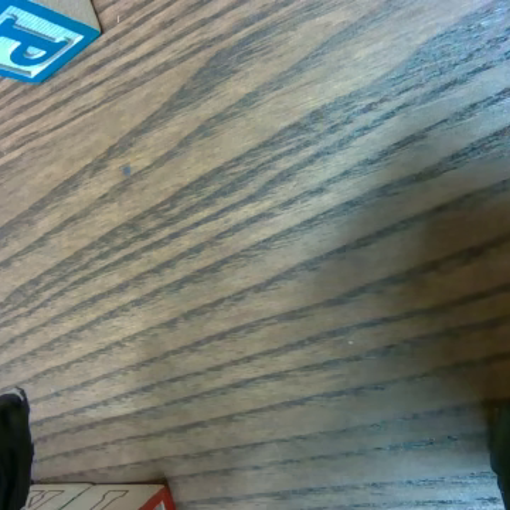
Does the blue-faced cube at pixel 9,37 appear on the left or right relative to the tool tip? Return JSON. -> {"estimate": "left"}
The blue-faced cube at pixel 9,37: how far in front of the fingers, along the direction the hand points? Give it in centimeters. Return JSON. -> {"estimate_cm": 5.5}
